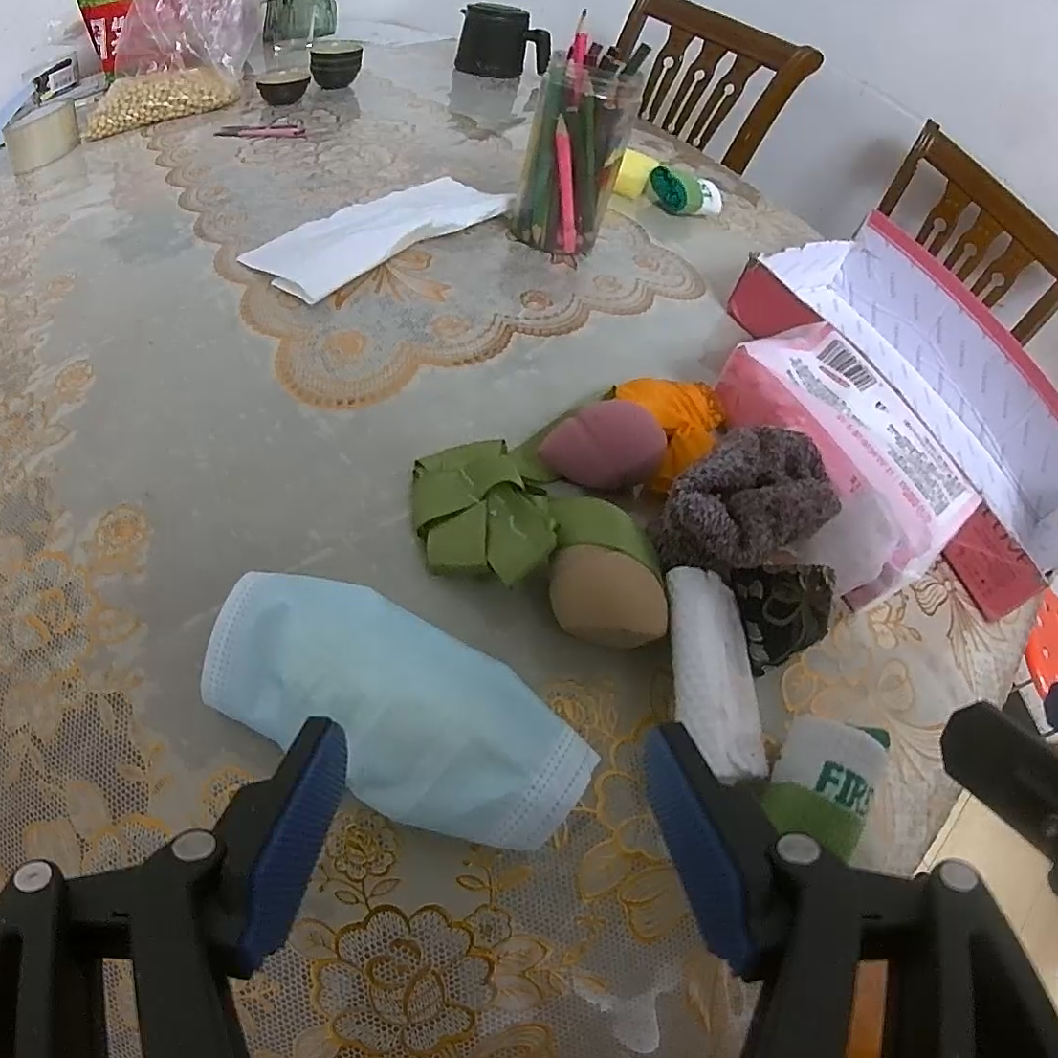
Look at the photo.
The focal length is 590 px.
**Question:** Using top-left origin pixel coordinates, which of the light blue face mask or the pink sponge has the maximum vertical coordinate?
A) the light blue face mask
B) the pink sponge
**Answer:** A) the light blue face mask

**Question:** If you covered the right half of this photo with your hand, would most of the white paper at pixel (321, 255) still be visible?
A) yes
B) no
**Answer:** A) yes

